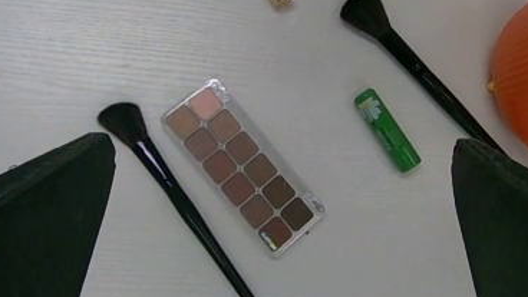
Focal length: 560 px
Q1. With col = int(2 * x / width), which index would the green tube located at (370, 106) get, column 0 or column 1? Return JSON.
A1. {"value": "column 1"}

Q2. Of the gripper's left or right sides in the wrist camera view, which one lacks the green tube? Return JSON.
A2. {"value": "left"}

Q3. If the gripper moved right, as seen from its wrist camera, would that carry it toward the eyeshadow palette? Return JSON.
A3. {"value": "no"}

